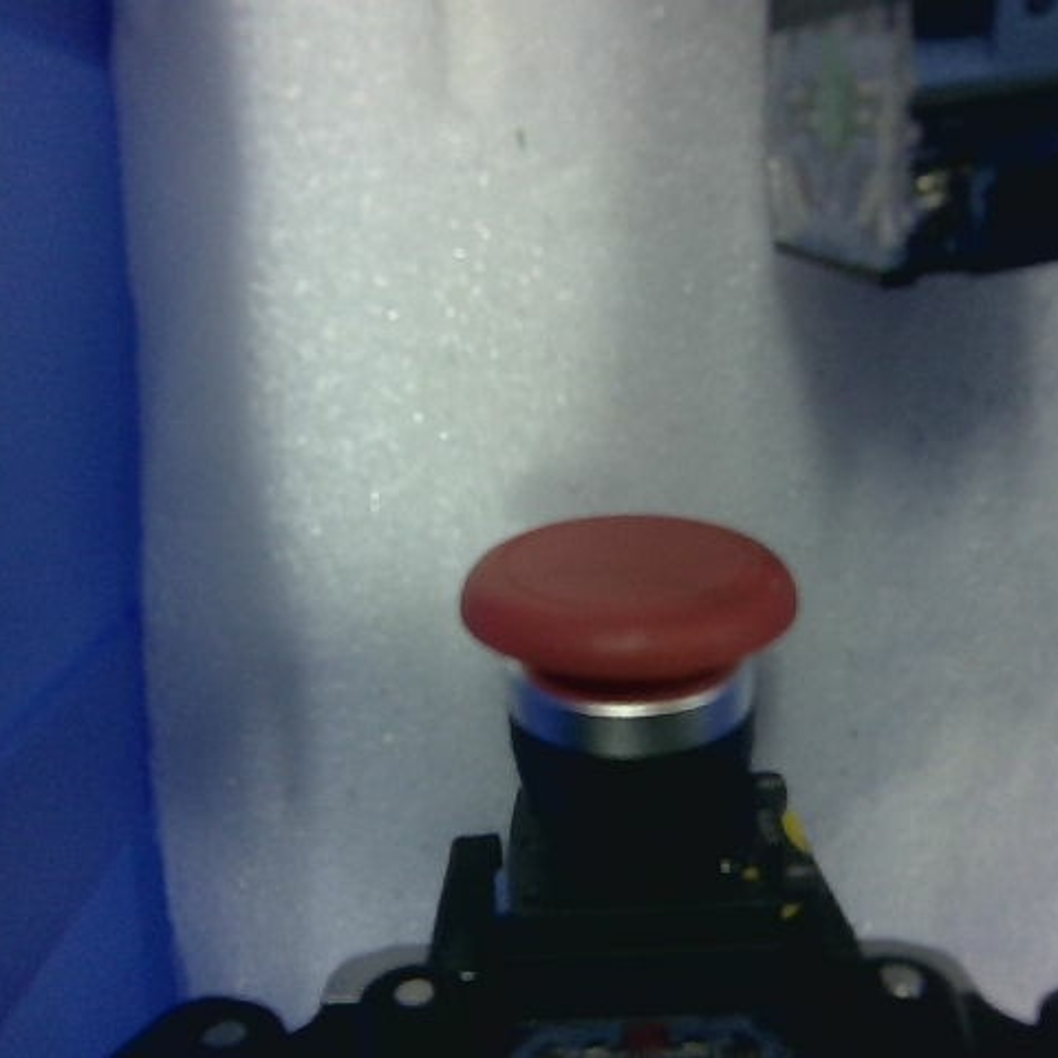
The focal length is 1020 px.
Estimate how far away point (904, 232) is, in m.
0.101
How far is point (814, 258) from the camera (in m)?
0.119
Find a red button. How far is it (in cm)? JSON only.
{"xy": [624, 600], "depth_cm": 11.9}
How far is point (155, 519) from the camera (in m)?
0.138
